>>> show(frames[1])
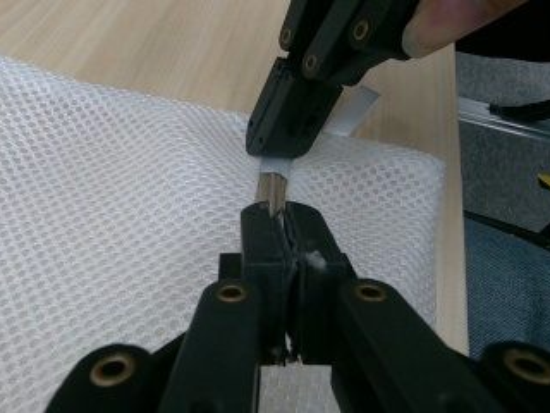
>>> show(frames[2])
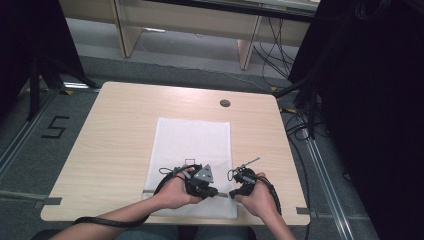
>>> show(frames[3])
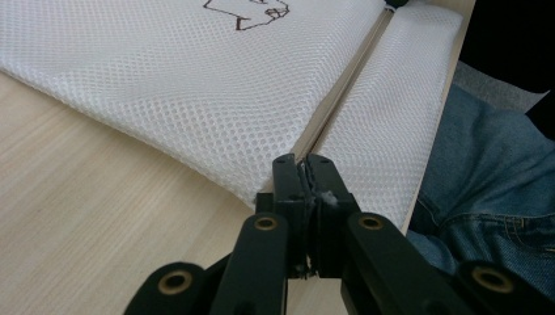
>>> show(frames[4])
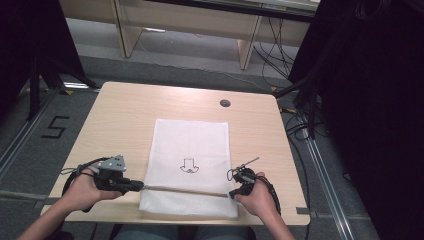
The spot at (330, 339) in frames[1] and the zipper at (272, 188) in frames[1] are 8.0 centimeters apart.
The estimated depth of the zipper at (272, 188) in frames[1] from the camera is 15.0 centimeters.
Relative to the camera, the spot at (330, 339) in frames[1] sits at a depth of 7.9 centimeters.
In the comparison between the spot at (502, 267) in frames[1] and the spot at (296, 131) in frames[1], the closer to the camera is the spot at (296, 131) in frames[1].
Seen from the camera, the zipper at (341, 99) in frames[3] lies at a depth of 22.5 centimeters.
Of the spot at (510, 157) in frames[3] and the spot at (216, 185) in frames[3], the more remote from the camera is the spot at (510, 157) in frames[3].
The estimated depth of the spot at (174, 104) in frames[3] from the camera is 17.0 centimeters.
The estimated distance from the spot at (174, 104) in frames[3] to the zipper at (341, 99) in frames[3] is 12.5 centimeters.
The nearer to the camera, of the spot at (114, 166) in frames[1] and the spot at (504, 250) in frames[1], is the spot at (114, 166) in frames[1].
